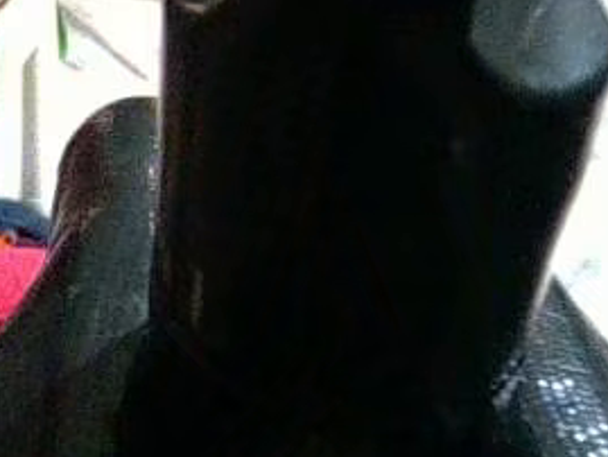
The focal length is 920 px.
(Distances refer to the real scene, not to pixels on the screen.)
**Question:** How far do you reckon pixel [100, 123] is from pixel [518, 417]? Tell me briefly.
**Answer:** Looks like 49 mm.

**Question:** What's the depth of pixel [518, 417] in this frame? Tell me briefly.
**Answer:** Pixel [518, 417] sits about 65 mm away.

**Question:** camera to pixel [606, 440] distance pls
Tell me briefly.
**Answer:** 64 mm.

